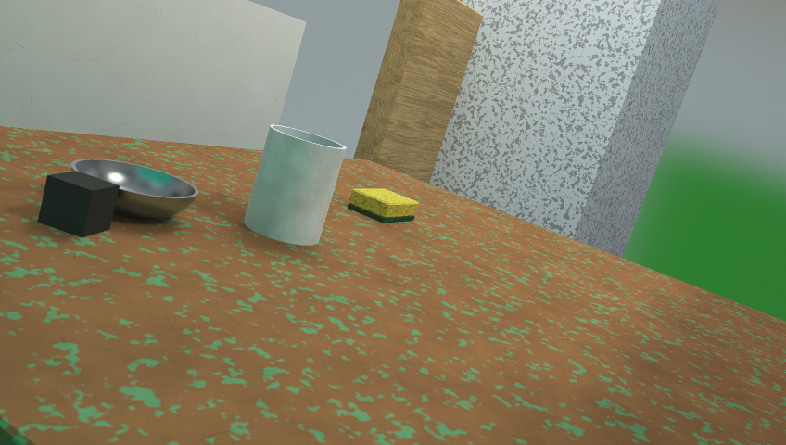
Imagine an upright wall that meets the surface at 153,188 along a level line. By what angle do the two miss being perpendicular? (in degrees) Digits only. 49
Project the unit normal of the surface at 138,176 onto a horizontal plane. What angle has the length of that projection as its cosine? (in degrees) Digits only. 27
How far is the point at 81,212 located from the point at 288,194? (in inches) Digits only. 7
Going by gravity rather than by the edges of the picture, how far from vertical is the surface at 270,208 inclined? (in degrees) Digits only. 0
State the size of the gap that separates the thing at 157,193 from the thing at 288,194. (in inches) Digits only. 2
